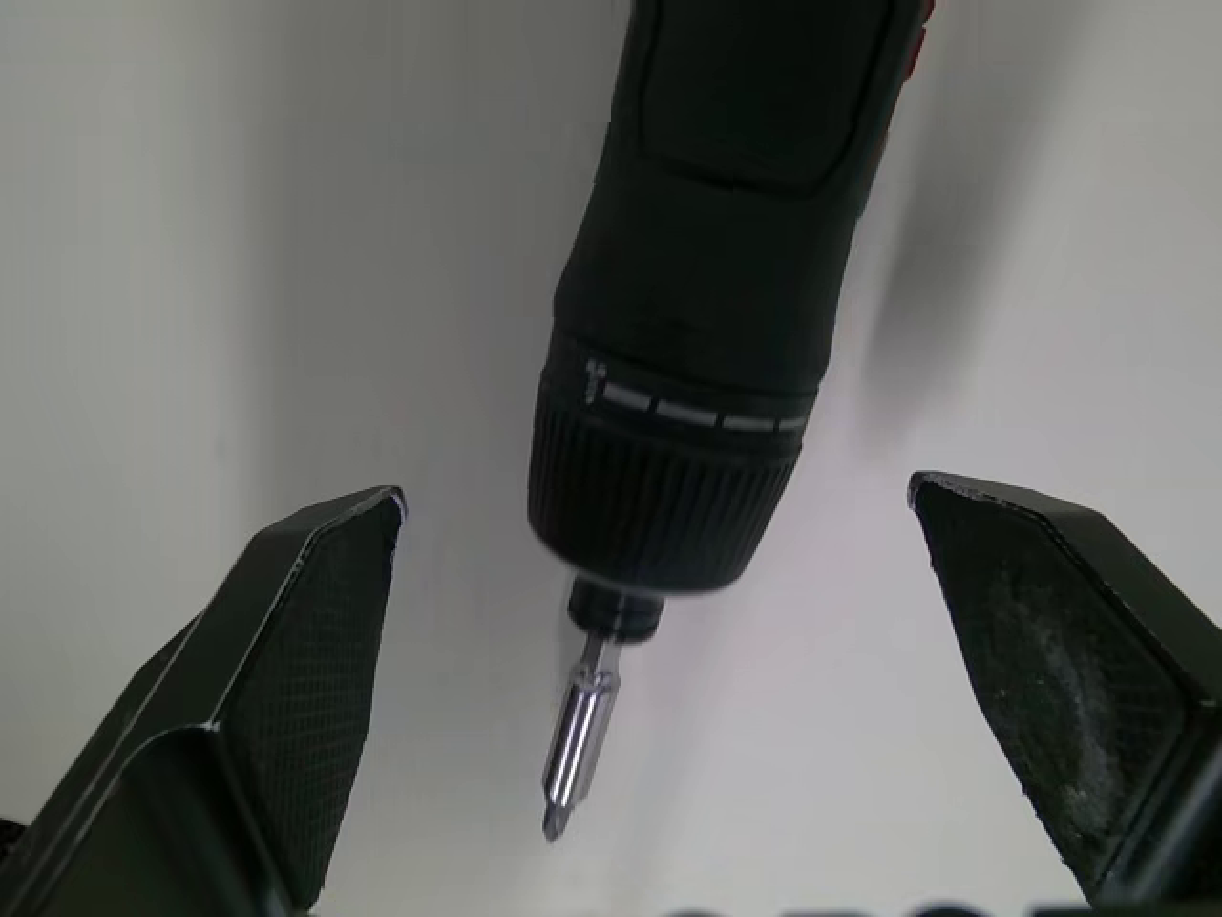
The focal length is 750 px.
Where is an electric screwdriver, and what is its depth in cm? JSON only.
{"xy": [753, 106], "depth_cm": 9.2}
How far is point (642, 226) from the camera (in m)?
0.099
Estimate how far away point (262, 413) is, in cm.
15.4
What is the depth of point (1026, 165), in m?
0.119
